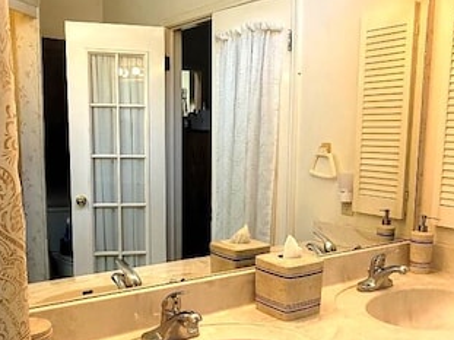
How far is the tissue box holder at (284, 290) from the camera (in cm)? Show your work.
Opposite edges: (254, 286), (322, 286)
Actual size ≈ 18.5 cm
Size in pixels = 322 − 254 = 68 px
Focal length ≈ 510 px
Depth = focal length × actual size / size in pixels = 510 × 18.5 / 68 = 138.8 cm
